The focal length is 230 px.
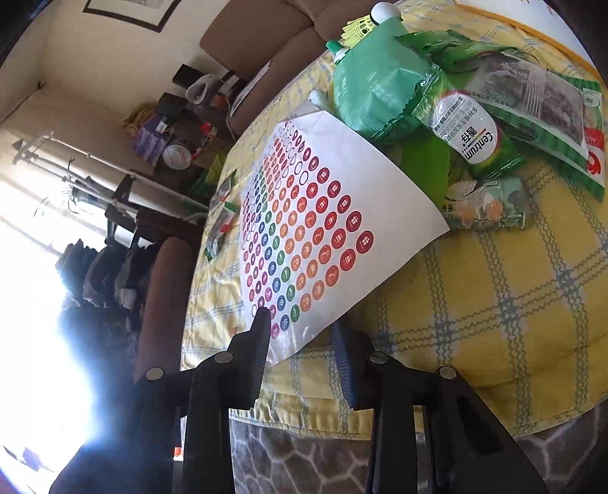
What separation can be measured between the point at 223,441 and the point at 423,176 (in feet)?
0.420

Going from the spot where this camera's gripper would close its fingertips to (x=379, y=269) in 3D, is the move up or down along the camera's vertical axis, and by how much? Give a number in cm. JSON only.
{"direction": "up", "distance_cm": 2.9}

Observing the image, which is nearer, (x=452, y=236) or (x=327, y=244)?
(x=452, y=236)

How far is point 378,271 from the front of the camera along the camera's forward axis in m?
0.099

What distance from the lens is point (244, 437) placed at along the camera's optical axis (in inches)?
5.74

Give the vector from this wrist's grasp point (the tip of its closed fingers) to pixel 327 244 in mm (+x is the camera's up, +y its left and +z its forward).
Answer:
(41, -15, 2)

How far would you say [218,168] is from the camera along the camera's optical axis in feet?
4.010

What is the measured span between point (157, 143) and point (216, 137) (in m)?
0.713

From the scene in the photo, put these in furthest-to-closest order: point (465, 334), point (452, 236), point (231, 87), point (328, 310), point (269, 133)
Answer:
point (231, 87) > point (269, 133) > point (328, 310) > point (452, 236) > point (465, 334)

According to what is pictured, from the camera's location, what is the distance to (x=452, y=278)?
0.084 metres

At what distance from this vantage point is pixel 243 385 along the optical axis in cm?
7.2

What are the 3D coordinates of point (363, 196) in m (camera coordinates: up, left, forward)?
(0.029, -0.033, 0.115)

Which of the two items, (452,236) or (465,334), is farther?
(452,236)

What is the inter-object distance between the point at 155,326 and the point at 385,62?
0.816m

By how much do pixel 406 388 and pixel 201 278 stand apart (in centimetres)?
33.5

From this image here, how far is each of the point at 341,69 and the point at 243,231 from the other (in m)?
0.193

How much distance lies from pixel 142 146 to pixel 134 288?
1320mm

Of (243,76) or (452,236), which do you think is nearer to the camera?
(452,236)

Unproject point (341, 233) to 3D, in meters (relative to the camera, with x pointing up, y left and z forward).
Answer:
(0.010, -0.023, 0.124)

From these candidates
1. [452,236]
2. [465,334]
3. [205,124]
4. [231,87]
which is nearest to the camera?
[465,334]

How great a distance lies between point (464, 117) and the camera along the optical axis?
6.7 centimetres

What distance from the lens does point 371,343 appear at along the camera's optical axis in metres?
0.090

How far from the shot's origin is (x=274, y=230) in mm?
188

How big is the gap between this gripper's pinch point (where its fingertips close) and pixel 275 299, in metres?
0.038

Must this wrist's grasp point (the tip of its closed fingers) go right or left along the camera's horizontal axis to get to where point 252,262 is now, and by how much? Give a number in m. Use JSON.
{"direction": "left", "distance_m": 0.043}

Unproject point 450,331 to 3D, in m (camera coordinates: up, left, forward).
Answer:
(-0.032, -0.061, 0.076)

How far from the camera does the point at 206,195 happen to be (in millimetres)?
1450
